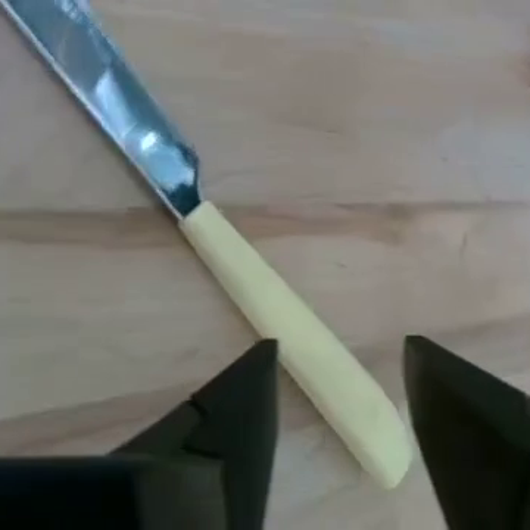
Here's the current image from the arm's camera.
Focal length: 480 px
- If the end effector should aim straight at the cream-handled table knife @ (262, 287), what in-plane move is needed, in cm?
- Shift 2 cm to the left and 1 cm up.
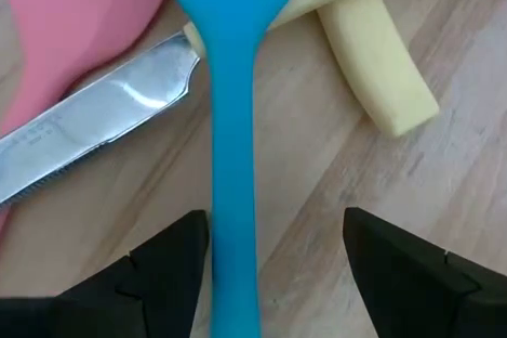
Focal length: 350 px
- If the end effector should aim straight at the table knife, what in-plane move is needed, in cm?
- Shift 5 cm to the left and 3 cm up.
